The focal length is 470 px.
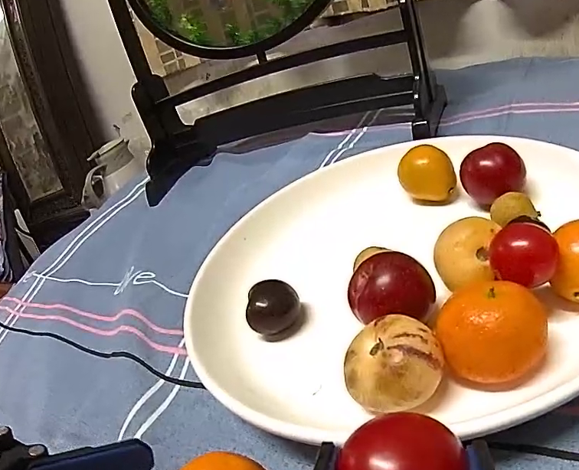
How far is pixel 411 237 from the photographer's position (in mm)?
282

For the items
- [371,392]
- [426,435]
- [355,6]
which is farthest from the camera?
[355,6]

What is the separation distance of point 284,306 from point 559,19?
99.9cm

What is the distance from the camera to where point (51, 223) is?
5.780ft

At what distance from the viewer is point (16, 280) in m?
1.78

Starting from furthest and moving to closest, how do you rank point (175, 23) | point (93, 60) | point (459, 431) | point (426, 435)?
1. point (93, 60)
2. point (175, 23)
3. point (459, 431)
4. point (426, 435)

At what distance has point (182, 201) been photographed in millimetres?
497

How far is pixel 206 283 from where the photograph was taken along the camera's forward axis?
272 millimetres

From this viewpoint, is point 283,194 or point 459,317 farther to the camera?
point 283,194

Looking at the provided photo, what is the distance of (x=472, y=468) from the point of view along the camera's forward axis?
0.09m

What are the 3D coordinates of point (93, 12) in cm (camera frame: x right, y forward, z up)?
(-71.2, 140.8, 78.8)

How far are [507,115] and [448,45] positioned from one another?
0.73 metres

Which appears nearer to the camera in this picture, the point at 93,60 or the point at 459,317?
the point at 459,317

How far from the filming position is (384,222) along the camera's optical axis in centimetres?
30.9

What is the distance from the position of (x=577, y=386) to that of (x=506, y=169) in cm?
16.7

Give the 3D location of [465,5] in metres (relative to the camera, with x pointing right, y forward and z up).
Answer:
(0.359, 0.944, 0.549)

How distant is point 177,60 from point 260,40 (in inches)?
36.64

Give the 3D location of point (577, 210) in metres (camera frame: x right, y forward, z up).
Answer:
(0.163, 0.235, 0.020)

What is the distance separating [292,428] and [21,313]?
0.42 m

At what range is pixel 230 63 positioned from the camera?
1.31 meters

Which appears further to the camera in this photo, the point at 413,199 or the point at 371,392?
the point at 413,199

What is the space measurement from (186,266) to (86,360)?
0.357ft

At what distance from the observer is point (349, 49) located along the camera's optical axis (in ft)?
1.53
